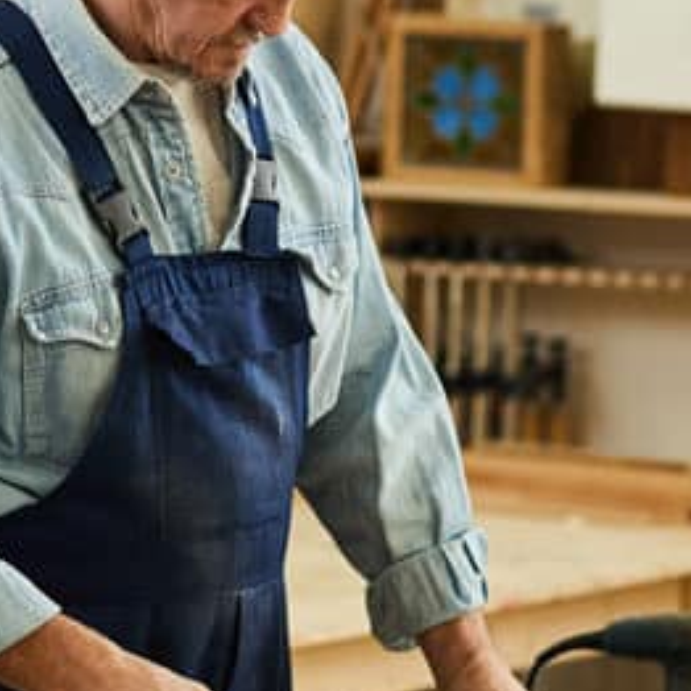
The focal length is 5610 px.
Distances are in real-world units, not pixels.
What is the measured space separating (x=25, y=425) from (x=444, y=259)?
5543 millimetres

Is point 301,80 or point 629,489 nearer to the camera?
point 301,80

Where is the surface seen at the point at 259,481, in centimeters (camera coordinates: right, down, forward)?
(-8, 12, 506)

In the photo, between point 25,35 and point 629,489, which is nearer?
point 25,35

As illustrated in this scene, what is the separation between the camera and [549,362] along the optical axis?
10.3 meters

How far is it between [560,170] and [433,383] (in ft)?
15.3

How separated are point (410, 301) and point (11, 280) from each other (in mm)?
5664

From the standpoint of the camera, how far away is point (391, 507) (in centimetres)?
535

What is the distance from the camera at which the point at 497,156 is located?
10.1 meters

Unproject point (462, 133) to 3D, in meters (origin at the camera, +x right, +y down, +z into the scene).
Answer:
(0.21, -0.38, 10.10)

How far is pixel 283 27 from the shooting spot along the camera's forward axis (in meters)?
4.91

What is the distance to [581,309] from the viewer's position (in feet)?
34.2

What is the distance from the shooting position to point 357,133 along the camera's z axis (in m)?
10.7

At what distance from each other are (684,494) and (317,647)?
2331 mm

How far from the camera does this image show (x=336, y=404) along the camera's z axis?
17.8 feet

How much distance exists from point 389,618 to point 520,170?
4.74m

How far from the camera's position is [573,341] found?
10459 millimetres

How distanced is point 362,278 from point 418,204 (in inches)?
203

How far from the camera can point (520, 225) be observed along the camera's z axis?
1062cm

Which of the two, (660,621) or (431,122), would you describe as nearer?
(660,621)

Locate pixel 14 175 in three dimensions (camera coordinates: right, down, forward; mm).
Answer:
(-283, -145, 4800)
